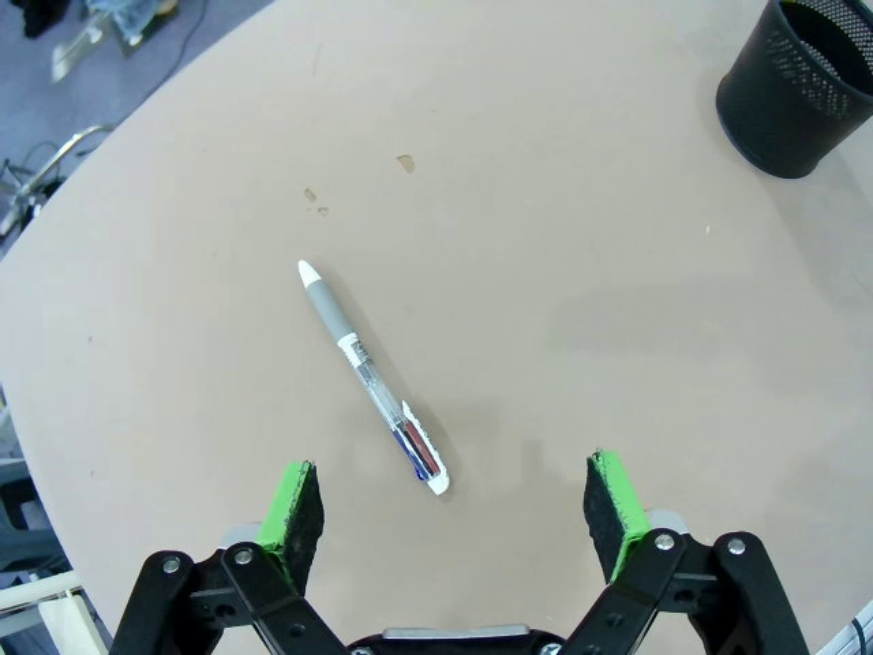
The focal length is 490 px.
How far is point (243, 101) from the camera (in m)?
0.28
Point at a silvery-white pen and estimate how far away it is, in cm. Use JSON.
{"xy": [370, 381], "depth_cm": 24.4}
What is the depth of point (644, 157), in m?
0.24
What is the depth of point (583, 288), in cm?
24.1
